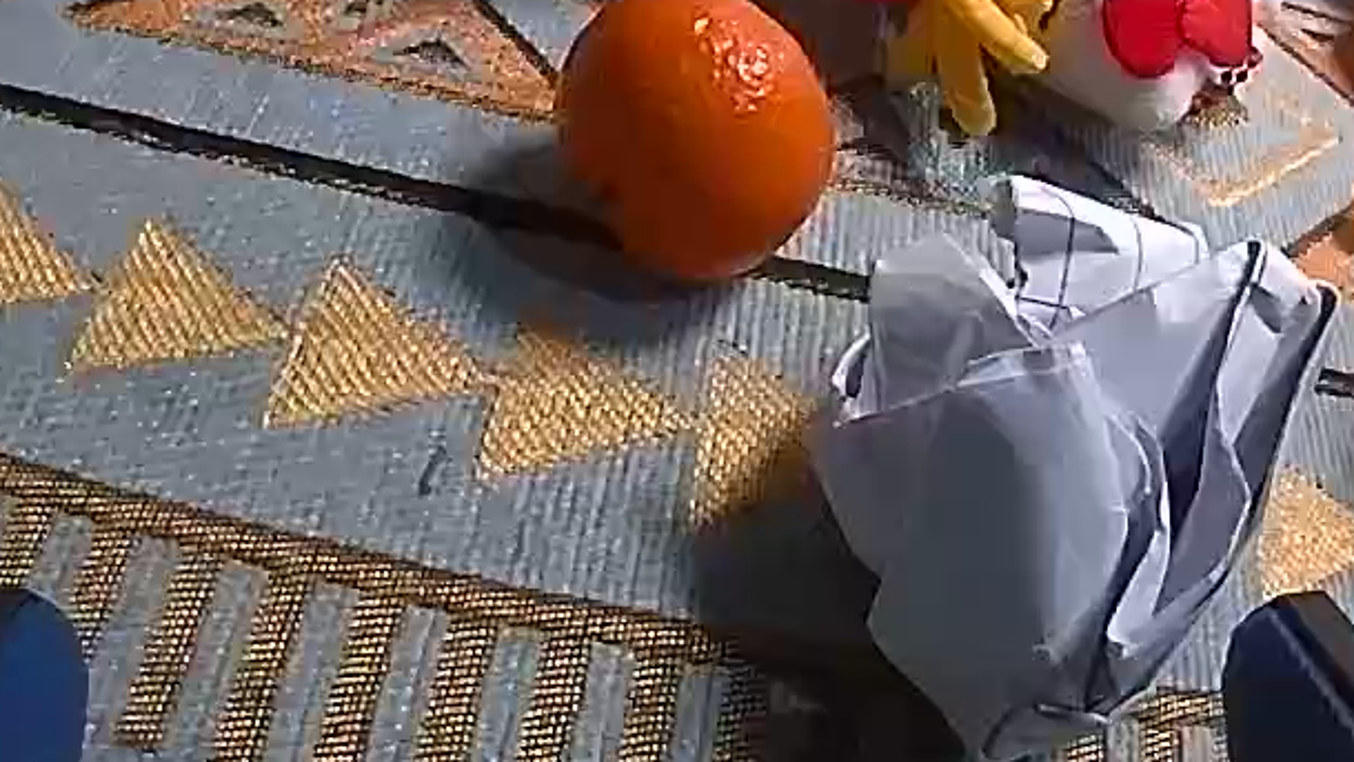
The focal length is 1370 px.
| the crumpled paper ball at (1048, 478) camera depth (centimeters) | 12.5 |
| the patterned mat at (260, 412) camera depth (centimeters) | 16.2 |
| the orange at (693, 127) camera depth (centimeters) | 16.7 |
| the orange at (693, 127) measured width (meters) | 0.033 |
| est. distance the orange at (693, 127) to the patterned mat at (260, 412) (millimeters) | 64 |
